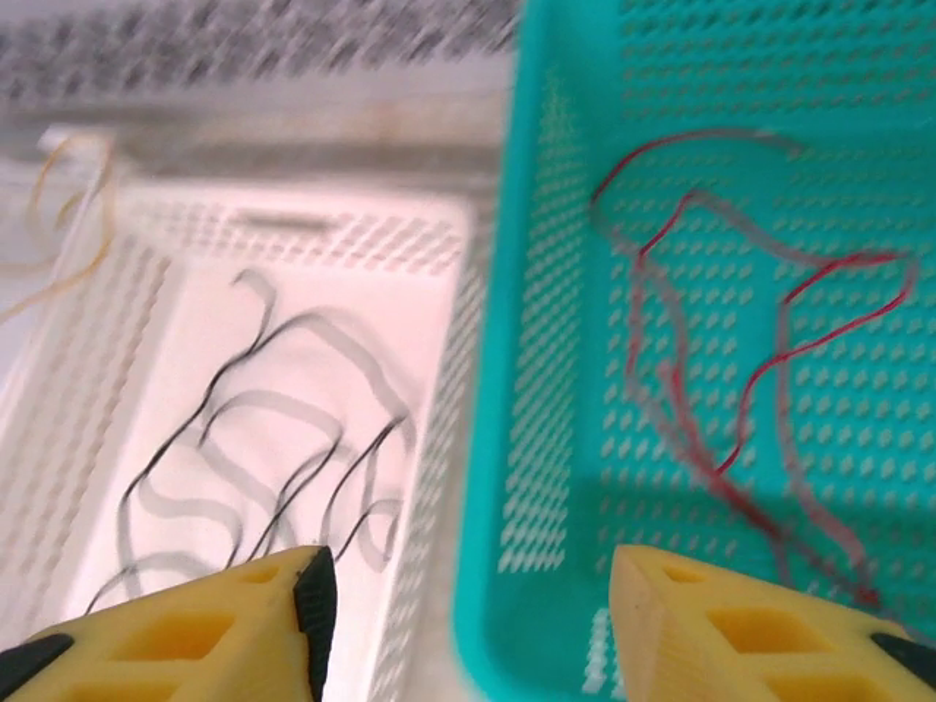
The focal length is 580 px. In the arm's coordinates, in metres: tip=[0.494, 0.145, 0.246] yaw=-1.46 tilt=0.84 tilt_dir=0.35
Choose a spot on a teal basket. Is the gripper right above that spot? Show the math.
Teal basket: pixel (574, 478)
Where the gripper would land: (580, 572)
Error right in the image ≈ -0.001 m
Error up in the image ≈ 0.048 m
Image right, in the arm's axes = (cos(yaw), sin(yaw)) = (cos(-1.46), sin(-1.46)) = (0.111, -0.994)
Image up, in the arm's axes = (-sin(yaw), cos(yaw)) = (0.994, 0.111)
Move = error right · image right + error up · image up = -0.001 · (0.111, -0.994) + 0.048 · (0.994, 0.111) = (0.048, 0.006) m
New position = tip + move = (0.494, 0.145) + (0.048, 0.006) = (0.542, 0.151) m
Length of the move = √(0.048² + 0.006²) = 0.048 m
Lined up (within 0.02 m)? 0.048 ≥ 0.02, so no
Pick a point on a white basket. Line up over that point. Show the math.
White basket: pixel (127, 347)
Where the gripper would land: (580, 572)
Error right in the image ≈ -0.293 m
Error up in the image ≈ 0.146 m
Image right, in the arm's axes = (cos(yaw), sin(yaw)) = (cos(-1.46), sin(-1.46)) = (0.111, -0.994)
Image up, in the arm's axes = (-sin(yaw), cos(yaw)) = (0.994, 0.111)
Move = error right · image right + error up · image up = -0.293 · (0.111, -0.994) + 0.146 · (0.994, 0.111) = (0.113, 0.307) m
New position = tip + move = (0.494, 0.145) + (0.113, 0.307) = (0.607, 0.452) m
Length of the move = √(0.113² + 0.307²) = 0.327 m
Lined up before moving (within 0.02 m)? 0.327 ≥ 0.02, so no
